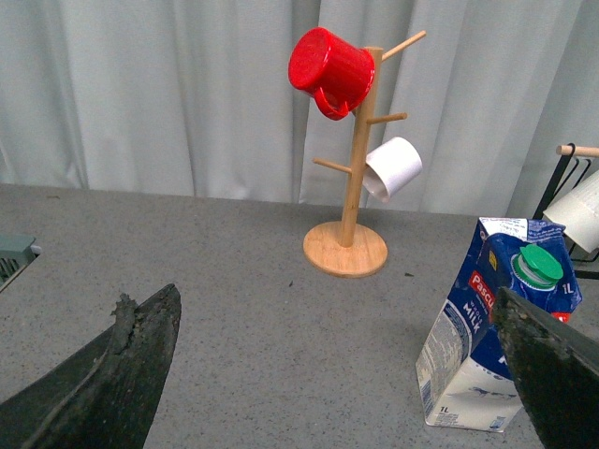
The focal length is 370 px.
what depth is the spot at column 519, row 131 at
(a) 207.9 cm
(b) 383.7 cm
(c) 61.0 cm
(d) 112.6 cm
c
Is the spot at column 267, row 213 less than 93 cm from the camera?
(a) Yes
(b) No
a
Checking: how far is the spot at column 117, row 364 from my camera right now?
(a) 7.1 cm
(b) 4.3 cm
a
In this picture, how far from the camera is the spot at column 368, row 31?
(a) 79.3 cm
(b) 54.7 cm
b
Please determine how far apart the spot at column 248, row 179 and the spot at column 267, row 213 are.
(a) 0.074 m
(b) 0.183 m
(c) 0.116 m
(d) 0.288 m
a
